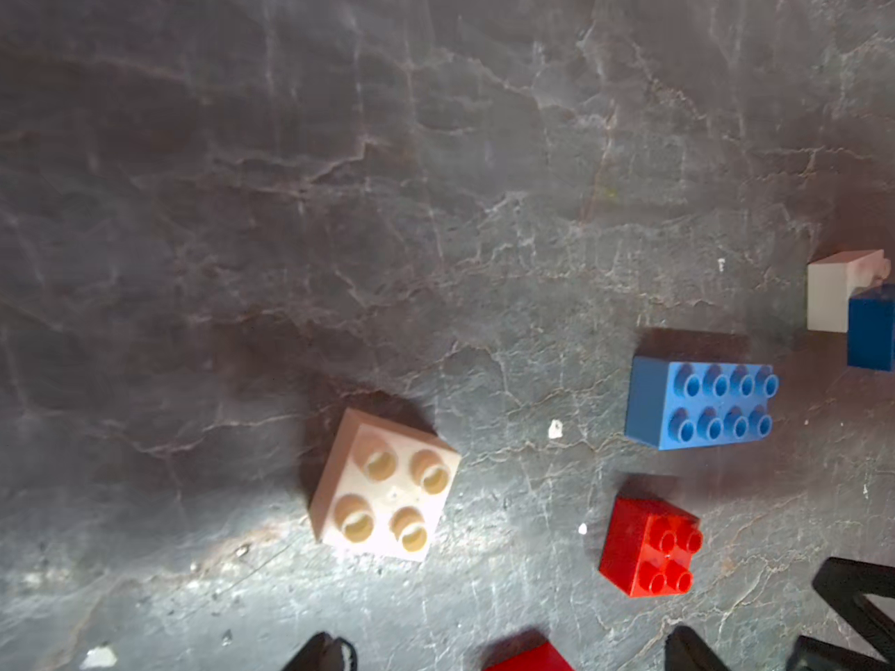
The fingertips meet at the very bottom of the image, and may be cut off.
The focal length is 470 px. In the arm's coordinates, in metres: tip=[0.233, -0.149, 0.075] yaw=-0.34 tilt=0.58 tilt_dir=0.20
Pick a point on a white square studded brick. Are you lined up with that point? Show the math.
White square studded brick: pixel (379, 499)
Going straight down, the gripper lands at: (427, 553)
Error right in the picture ≈ -0.011 m
Error up in the picture ≈ 0.017 m
Picture right, in the arm's axes = (cos(yaw), sin(yaw)) = (cos(-0.34), sin(-0.34)) = (0.943, -0.333)
Picture up, in the arm's axes = (-sin(yaw), cos(yaw)) = (0.333, 0.943)
Move = error right · picture right + error up · picture up = -0.011 · (0.943, -0.333) + 0.017 · (0.333, 0.943) = (-0.005, 0.020) m
Target = tip + move = (0.233, -0.149) + (-0.005, 0.020) = (0.228, -0.129) m
Length of the move = √((-0.005)² + 0.020²) = 0.021 m
Lined up (within 0.02 m)? 0.021 ≥ 0.02, so no
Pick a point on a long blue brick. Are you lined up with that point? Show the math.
Long blue brick: pixel (695, 403)
Going straight down, the gripper lands at: (427, 553)
Error right in the picture ≈ 0.112 m
Error up in the picture ≈ 0.029 m
Picture right, in the arm's axes = (cos(yaw), sin(yaw)) = (cos(-0.34), sin(-0.34)) = (0.943, -0.333)
Picture up, in the arm's axes = (-sin(yaw), cos(yaw)) = (0.333, 0.943)
Move = error right · picture right + error up · picture up = 0.112 · (0.943, -0.333) + 0.029 · (0.333, 0.943) = (0.115, -0.010) m
Target = tip + move = (0.233, -0.149) + (0.115, -0.010) = (0.348, -0.159) m
Length of the move = √(0.115² + (-0.010)²) = 0.115 m
Lined up (within 0.02 m)? 0.115 ≥ 0.02, so no
